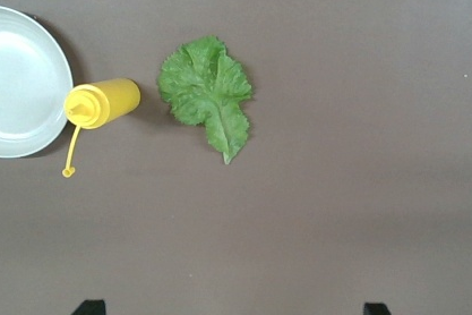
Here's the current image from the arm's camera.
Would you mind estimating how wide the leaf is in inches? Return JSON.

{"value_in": 5.6}

